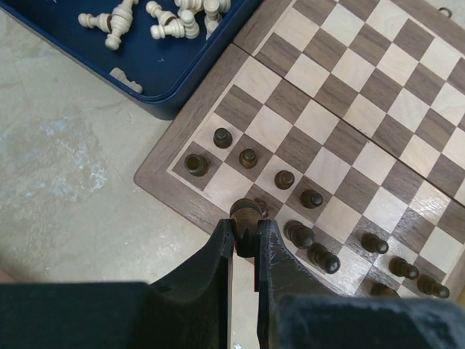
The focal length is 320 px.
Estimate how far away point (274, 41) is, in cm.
27.7
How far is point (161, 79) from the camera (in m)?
0.287
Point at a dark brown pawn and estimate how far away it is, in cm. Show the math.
Pixel: (403, 270)
Endpoints: (390, 262), (418, 276)
Size in the image = sqrt((418 - 390)**2 + (276 - 262)**2) = 31 px
True size ~ 2.4 cm
Depth = focal length * true size / size in the image = 320 * 2.4 / 31 = 24.8 cm
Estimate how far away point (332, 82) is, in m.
0.279
